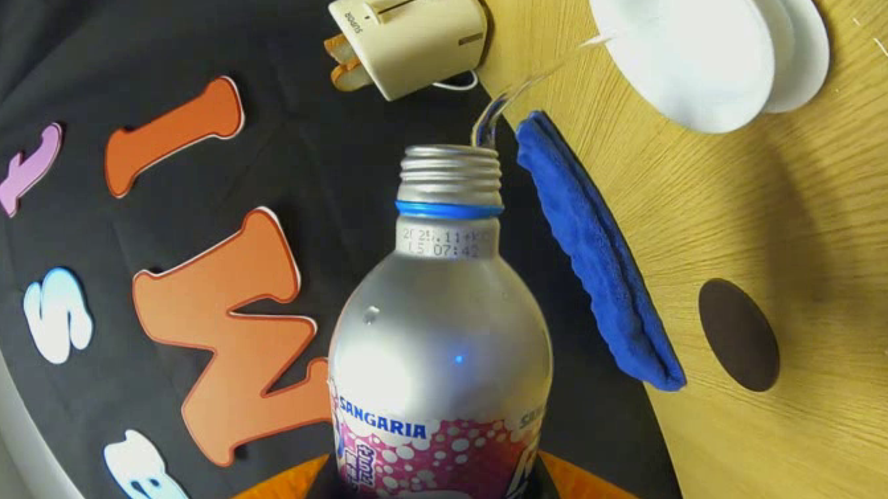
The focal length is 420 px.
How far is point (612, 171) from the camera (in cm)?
32.7
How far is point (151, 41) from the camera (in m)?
0.602
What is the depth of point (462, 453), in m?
0.095
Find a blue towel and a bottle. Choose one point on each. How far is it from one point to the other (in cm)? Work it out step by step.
Blue towel: pixel (581, 220), depth ≈ 39.0 cm
Bottle: pixel (441, 363), depth ≈ 9.2 cm
Difference in the image plane ≈ 17.8 cm
Depth difference = 39.0 − 9.2 = 29.8 cm
Distance = √(difference in the image plane² + depth difference²) = √(17.8² + 29.8²) = 34.7 cm
